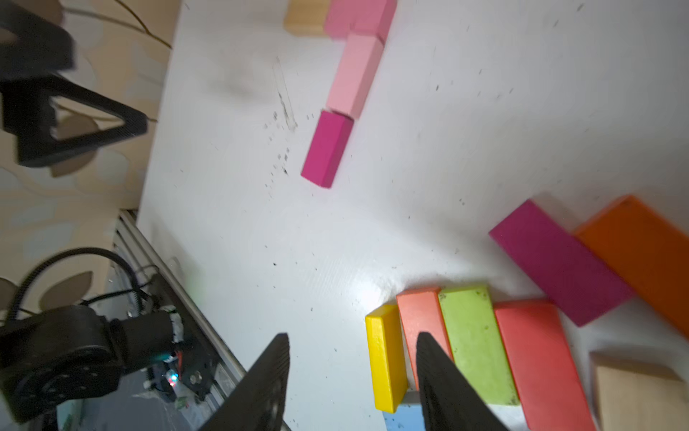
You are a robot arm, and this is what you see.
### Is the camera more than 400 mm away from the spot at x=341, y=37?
No

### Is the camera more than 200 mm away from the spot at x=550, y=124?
No

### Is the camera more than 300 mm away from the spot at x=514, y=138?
No

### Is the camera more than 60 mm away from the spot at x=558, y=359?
Yes

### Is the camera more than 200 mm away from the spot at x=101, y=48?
Yes

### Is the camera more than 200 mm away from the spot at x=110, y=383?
Yes

